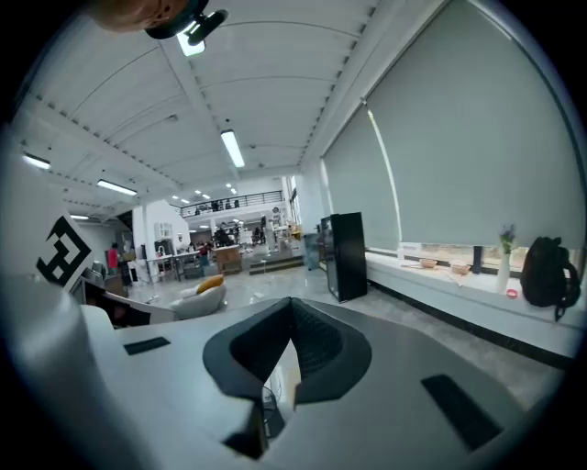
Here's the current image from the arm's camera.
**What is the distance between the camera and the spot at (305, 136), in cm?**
The camera is 258.9 cm from the spot at (305, 136).

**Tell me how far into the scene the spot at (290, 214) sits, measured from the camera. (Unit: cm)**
541.7 cm from the camera.

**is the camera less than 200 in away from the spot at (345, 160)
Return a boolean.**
True

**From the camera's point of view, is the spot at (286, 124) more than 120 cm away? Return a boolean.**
True

